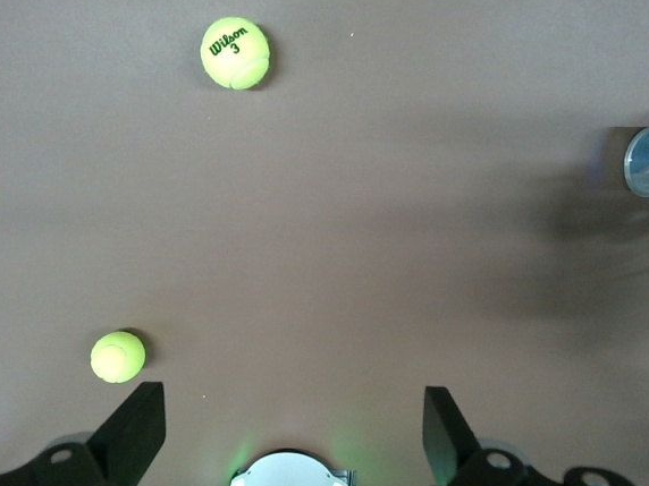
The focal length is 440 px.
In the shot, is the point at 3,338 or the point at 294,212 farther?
the point at 3,338

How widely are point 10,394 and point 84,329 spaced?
0.182 meters

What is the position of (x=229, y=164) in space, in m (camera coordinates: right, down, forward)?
(-0.114, -0.094, 0.526)

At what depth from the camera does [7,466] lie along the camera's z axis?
0.714 m

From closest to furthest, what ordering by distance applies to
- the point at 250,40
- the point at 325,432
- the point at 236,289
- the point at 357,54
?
1. the point at 250,40
2. the point at 357,54
3. the point at 236,289
4. the point at 325,432

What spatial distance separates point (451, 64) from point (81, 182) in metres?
0.458

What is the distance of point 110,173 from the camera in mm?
532

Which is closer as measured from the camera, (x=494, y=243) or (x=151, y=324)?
(x=494, y=243)

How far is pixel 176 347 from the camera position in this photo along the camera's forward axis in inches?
24.48

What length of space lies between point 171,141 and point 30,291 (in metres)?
0.301

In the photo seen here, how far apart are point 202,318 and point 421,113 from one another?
15.34 inches

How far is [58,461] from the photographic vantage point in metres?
0.101

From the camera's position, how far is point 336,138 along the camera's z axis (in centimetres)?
51.2

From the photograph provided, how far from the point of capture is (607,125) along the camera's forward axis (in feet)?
1.645

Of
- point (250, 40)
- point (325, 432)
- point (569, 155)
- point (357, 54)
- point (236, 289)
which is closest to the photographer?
point (250, 40)

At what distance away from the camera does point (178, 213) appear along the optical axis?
54.9 cm

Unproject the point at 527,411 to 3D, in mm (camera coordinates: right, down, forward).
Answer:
(302, 252, 651)

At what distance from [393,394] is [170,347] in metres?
0.329

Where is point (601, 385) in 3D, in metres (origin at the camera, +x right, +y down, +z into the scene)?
(0.401, 0.207, 0.631)

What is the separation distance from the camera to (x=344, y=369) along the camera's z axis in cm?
63.0

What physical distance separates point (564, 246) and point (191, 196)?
47.3cm

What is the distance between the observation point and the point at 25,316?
60.8 centimetres

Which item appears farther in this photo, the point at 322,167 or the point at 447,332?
the point at 447,332
